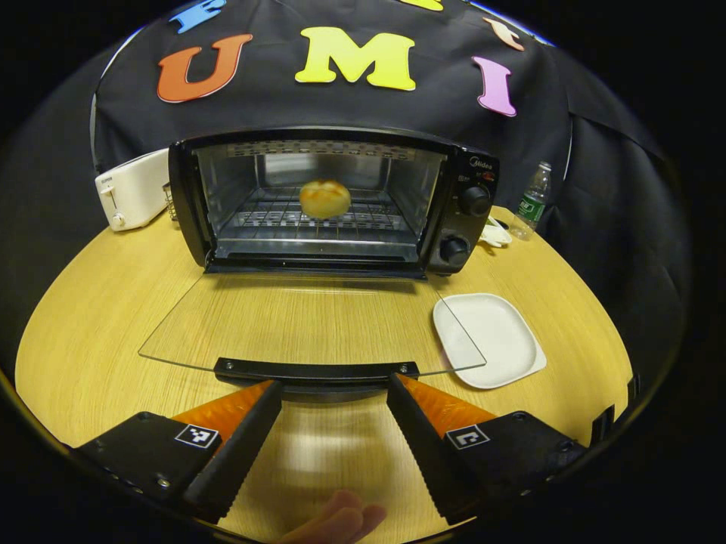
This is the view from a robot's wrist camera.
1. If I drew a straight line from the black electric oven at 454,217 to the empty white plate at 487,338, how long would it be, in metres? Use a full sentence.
The actual distance between the black electric oven at 454,217 and the empty white plate at 487,338 is close to 0.154 meters.
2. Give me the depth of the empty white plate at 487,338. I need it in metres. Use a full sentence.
The camera depth at the empty white plate at 487,338 is 0.237 meters.
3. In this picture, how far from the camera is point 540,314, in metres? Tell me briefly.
Looking through the camera, point 540,314 is about 0.276 meters away.
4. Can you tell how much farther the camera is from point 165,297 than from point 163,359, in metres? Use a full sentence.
The camera's distance to point 165,297 is greater than its distance to point 163,359 by 0.063 meters.
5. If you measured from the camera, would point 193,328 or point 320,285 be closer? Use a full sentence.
Between point 193,328 and point 320,285, the one more in the foreground is point 193,328.
